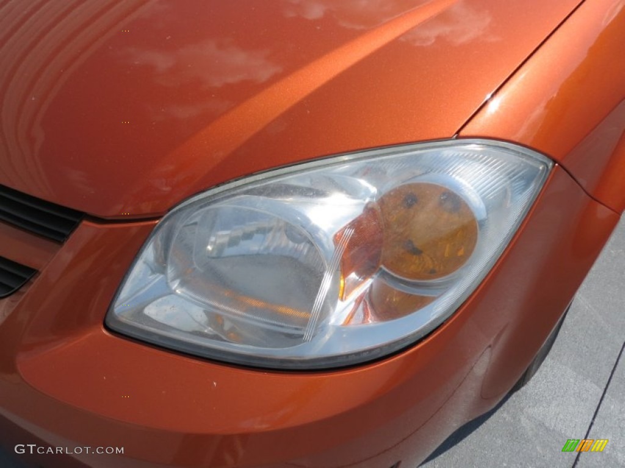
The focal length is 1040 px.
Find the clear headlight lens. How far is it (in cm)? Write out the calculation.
Position in the image: (328, 255)
Edges: (106, 320), (541, 186)
Size in the image = √((541 − 106)² + (320 − 186)²) = 455 px
Physical size ≈ 43.0 cm
Distance = focal length × physical size / size in the image = 1040 × 43.0 / 455 = 98.3 cm
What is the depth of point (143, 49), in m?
1.088
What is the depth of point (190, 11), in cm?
113.5
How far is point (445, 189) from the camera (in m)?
0.988
